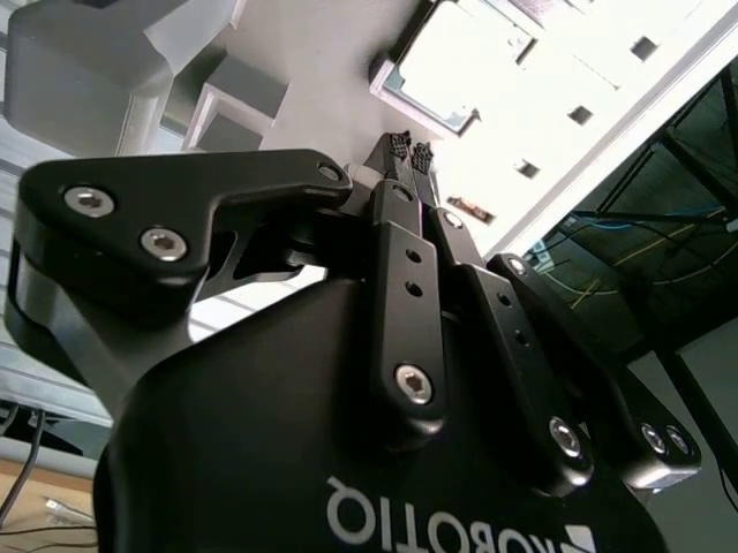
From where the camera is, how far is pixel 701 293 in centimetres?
140.5

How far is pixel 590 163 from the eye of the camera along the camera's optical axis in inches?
10.47

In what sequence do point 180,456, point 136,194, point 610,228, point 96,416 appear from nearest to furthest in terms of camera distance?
1. point 180,456
2. point 136,194
3. point 96,416
4. point 610,228

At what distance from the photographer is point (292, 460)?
0.200ft

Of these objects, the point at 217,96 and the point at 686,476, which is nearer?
the point at 686,476

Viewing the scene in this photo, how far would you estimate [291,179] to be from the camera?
0.106 m

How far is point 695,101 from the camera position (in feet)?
3.294

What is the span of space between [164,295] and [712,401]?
131.2cm

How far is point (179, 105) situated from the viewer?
24.5 cm

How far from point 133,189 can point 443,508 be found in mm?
73

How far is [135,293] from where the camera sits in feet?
0.233

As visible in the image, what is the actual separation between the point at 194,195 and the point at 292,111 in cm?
17.5

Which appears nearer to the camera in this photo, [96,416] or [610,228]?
[96,416]

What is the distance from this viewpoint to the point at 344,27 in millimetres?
216

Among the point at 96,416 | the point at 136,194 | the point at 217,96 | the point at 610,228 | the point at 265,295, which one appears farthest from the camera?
the point at 610,228

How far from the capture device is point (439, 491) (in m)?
0.068

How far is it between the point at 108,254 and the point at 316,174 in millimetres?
56

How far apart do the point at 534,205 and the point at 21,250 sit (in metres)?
0.272

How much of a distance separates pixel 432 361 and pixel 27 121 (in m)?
0.102

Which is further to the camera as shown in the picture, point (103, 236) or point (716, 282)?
point (716, 282)

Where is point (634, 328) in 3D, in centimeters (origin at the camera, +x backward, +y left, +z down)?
(-152.4, -90.3, 18.2)

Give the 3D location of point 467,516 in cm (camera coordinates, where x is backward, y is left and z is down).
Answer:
(-6.6, -1.5, 3.5)

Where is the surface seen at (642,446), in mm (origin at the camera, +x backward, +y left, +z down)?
(-87, -53, 33)
